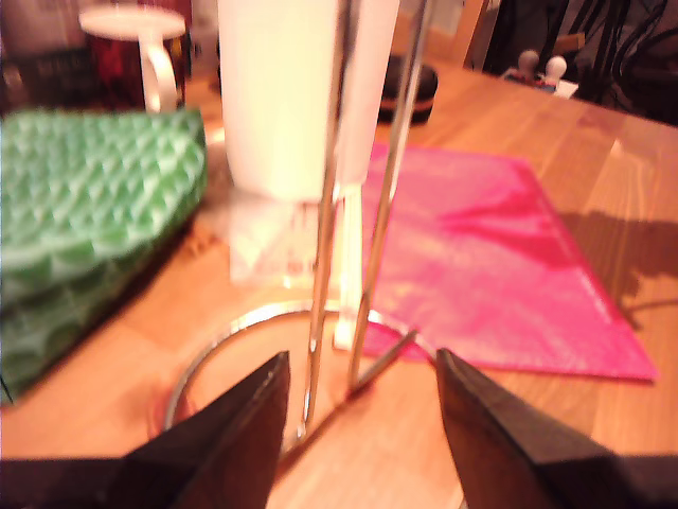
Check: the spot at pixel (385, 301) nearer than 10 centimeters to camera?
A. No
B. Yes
A.
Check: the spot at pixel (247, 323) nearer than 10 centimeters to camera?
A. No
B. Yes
A.
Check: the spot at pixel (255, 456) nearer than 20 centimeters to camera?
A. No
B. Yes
B.
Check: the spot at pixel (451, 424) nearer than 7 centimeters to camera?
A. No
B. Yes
A.
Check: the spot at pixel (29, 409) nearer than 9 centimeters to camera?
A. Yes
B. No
B.
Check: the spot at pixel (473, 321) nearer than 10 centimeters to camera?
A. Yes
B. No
B.
